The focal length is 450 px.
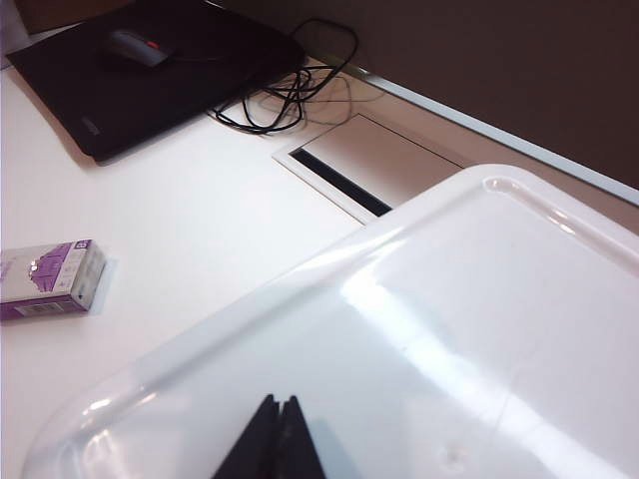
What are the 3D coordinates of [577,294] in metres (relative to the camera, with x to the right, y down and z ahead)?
(0.161, 0.036, 0.291)

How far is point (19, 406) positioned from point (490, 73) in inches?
16.51

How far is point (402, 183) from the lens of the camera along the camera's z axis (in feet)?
1.307

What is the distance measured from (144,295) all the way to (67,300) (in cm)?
5.1

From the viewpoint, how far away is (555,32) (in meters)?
0.309

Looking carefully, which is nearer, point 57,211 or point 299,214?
point 299,214

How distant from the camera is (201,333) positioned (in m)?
0.311

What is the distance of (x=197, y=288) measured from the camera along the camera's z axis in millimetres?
344

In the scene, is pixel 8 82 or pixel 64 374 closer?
pixel 64 374

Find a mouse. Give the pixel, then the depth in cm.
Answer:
(136,44), 56.5 cm

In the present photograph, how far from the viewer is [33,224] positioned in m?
0.421

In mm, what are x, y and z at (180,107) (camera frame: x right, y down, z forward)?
(-159, -143, 500)

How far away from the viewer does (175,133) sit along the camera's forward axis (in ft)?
1.638

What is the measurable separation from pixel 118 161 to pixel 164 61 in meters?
0.164

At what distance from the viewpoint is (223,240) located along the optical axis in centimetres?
37.6

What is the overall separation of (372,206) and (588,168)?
6.61 inches

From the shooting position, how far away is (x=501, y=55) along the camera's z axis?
0.354 meters

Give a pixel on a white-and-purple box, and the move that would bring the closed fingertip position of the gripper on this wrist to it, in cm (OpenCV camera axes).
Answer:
(50, 278), offset (-19.0, -0.8, 23.4)

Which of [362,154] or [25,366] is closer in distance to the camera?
[25,366]
